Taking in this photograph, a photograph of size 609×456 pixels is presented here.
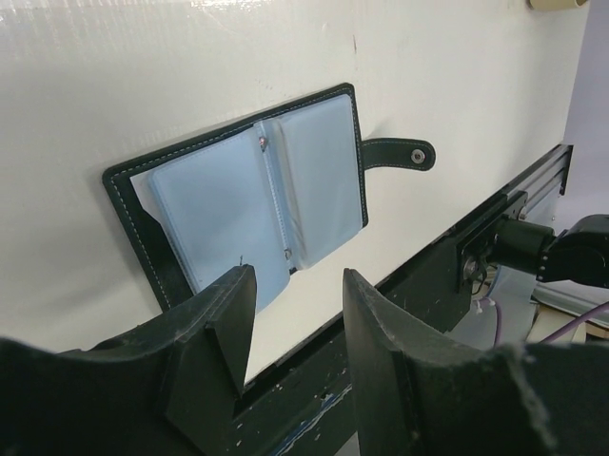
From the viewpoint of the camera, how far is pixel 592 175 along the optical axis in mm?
648

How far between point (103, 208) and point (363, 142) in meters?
0.170

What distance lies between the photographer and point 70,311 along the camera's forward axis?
0.160 m

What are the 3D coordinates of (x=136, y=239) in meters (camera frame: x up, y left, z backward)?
(-0.004, 0.075, -0.167)

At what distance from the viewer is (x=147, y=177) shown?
0.161 metres

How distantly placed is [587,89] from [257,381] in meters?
0.693

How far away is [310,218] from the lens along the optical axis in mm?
230

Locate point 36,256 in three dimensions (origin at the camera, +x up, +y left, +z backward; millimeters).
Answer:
(-10, 105, -146)

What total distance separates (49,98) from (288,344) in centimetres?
20.2

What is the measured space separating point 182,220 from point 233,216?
0.094 ft

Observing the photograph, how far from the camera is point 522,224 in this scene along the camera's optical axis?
456mm

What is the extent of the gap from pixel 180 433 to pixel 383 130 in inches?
9.75

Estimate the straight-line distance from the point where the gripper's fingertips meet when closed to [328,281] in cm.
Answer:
13.3

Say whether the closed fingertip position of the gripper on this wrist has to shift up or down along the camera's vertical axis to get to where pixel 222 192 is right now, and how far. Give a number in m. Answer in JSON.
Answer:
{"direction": "up", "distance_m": 0.035}

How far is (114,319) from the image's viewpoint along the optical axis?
17.5 centimetres

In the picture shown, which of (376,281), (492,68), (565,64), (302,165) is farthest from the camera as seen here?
(565,64)

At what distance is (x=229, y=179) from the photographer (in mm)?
187

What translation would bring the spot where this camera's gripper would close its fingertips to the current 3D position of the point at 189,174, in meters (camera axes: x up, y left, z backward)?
(0.042, 0.048, -0.022)

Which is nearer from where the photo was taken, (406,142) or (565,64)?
(406,142)

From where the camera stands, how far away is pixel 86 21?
0.449 ft

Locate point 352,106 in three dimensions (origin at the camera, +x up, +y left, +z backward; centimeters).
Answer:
(7.9, -3.1, -23.8)

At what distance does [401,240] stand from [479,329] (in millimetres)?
315

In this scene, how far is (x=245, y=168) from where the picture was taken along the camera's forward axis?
7.55 inches

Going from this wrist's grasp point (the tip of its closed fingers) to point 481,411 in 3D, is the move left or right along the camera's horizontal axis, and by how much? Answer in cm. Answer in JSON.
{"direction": "right", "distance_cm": 2.1}

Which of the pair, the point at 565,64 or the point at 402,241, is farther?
the point at 565,64

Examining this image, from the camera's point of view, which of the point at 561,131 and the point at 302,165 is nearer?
the point at 302,165

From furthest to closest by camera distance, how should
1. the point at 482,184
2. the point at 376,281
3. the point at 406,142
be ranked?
the point at 482,184 → the point at 376,281 → the point at 406,142
